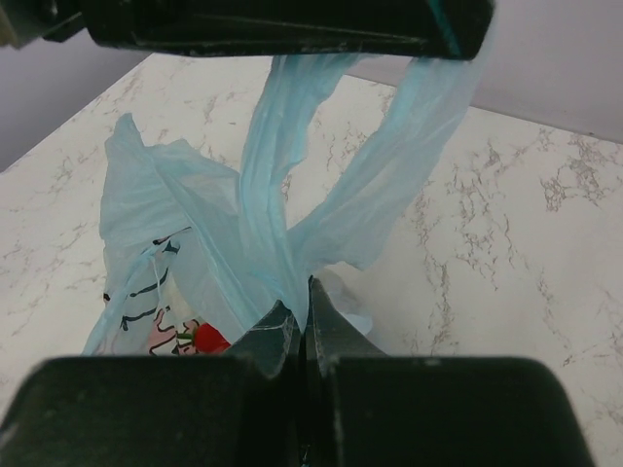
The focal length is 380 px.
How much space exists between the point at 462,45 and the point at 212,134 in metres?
0.532

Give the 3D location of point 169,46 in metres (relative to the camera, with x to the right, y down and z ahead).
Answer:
(-0.030, -0.040, 0.080)

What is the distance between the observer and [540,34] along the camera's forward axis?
43.9 centimetres

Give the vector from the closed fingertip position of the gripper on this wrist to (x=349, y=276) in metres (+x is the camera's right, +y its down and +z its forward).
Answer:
(0.046, 0.025, 0.267)

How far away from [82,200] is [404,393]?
0.611 metres

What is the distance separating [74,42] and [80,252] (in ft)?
1.418

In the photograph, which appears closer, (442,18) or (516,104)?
(442,18)

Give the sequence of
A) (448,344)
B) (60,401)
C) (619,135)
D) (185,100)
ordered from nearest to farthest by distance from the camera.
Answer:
(60,401) < (448,344) < (619,135) < (185,100)

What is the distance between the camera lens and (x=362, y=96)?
579 mm

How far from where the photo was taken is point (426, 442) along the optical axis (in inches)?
1.16

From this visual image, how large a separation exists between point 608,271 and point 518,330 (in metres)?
0.116

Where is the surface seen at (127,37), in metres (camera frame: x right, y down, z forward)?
(-0.038, -0.040, 0.077)

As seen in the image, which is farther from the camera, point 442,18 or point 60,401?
point 442,18

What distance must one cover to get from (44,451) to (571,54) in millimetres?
570

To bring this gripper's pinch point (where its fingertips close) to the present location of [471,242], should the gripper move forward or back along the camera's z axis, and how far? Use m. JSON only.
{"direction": "forward", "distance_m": 0.268}

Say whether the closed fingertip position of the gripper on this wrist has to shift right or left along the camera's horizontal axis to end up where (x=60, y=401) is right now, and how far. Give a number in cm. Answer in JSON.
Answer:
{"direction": "left", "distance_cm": 1.9}

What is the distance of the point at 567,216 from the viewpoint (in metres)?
0.419

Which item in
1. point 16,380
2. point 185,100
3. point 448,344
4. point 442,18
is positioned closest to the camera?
point 442,18

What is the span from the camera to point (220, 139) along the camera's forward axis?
1.871ft

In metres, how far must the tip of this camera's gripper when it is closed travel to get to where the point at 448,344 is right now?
0.265

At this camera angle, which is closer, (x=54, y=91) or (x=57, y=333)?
(x=57, y=333)

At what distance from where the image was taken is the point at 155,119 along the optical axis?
2.036 ft

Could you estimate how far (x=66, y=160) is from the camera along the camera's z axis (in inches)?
23.43

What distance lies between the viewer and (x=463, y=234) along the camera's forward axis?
424 mm

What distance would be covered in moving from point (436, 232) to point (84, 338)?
41.2cm

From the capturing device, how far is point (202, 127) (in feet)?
1.938

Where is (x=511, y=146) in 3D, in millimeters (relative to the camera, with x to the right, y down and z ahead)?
(259, -113, 485)
